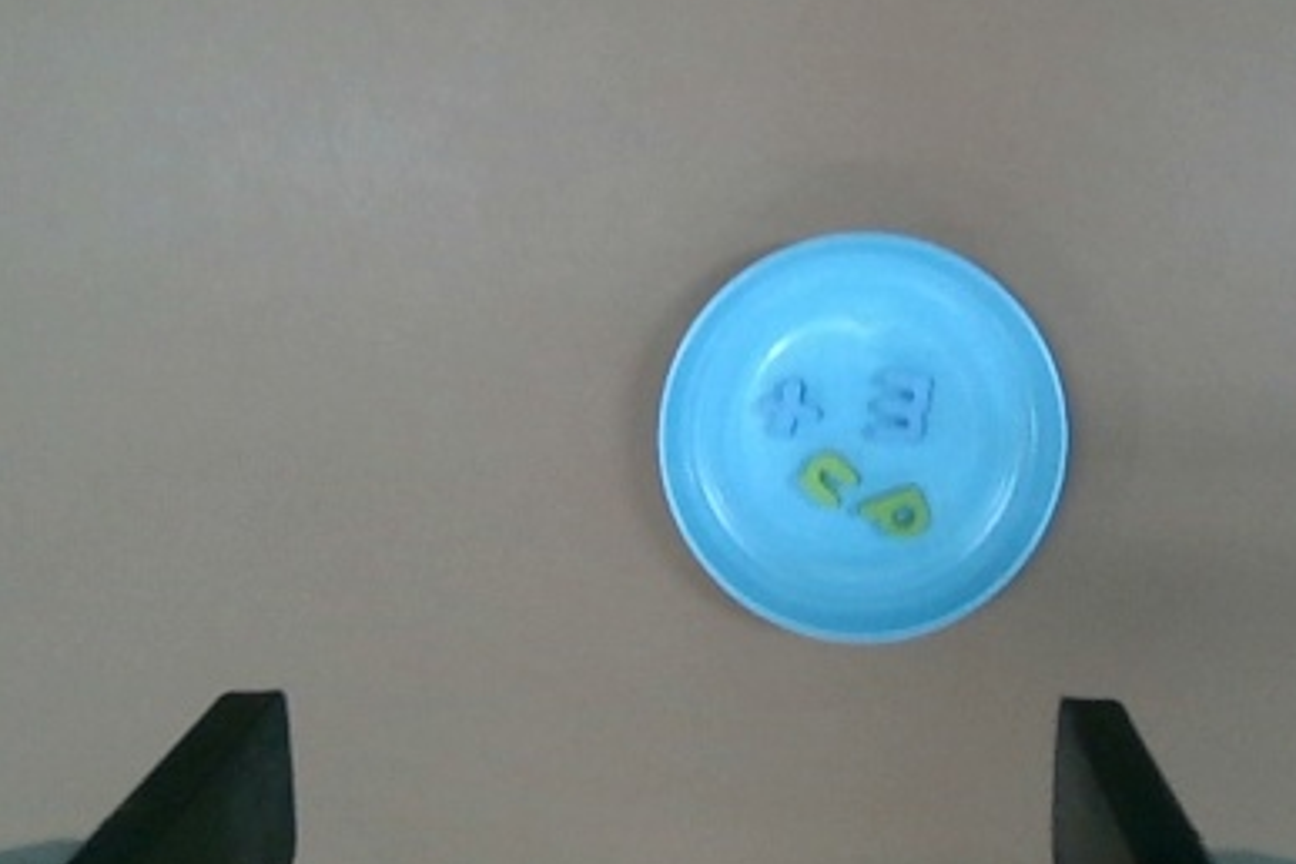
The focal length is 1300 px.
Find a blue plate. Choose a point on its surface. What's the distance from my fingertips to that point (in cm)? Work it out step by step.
Where the fingertips would meet: at (672, 772), depth ≈ 16.4 cm
Blue plate: at (986, 363), depth ≈ 65.3 cm
Forward = object depth - fingertip depth = 65.3 - 16.4 = 48.9 cm
Right of the fingertips ≈ 12.7 cm
Down from the fingertips ≈ -2.1 cm
Straight-line distance = sqrt(forward^2 + right^2 + down^2) = sqrt(48.9^2 + 12.7^2 + (-2.1)^2) = 50.6 cm
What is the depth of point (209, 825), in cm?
12.9
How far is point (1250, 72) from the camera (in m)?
0.662
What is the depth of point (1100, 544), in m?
0.663
